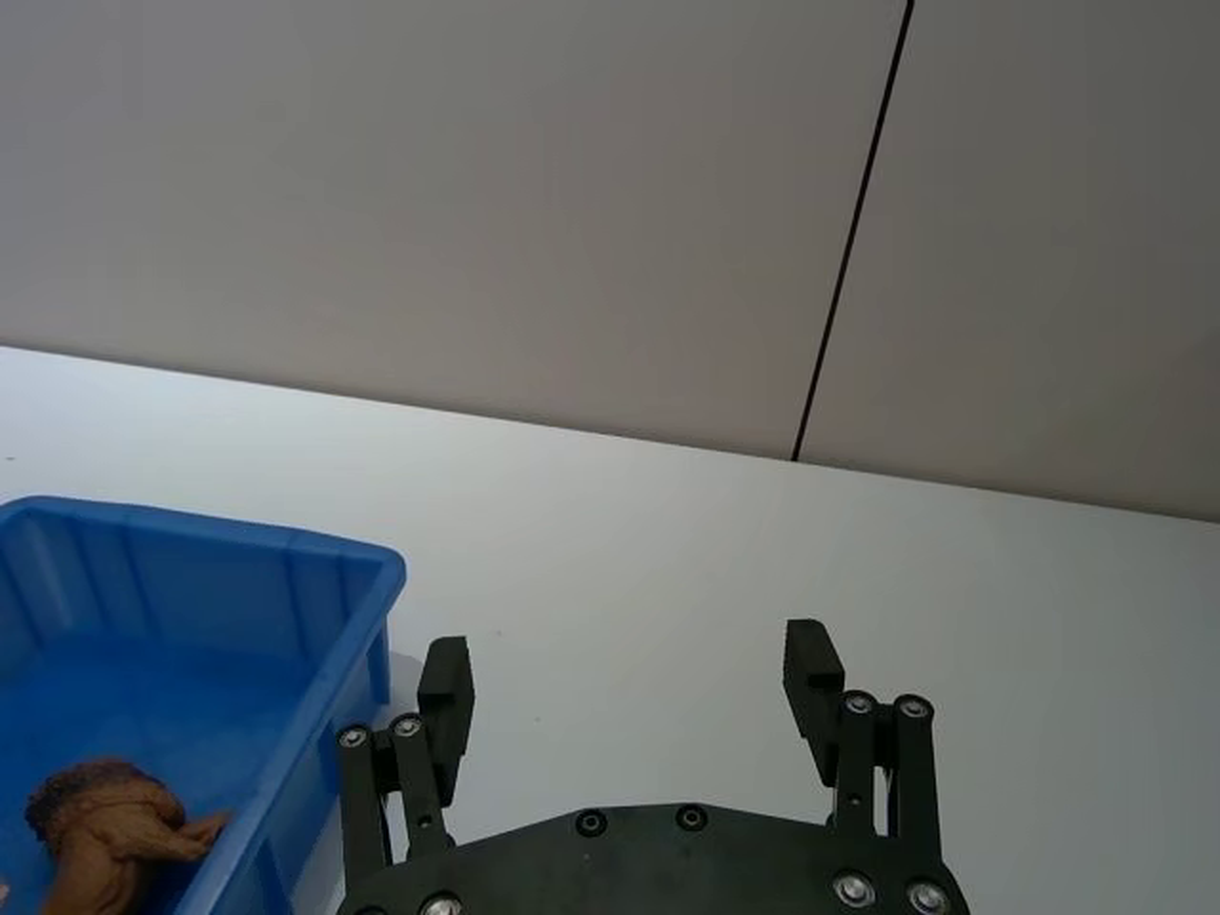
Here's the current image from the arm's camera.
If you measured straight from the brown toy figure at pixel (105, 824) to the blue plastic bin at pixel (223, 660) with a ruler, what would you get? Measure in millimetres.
Approximately 108 mm.

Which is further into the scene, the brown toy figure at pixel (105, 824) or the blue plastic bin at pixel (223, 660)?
The blue plastic bin is deeper.

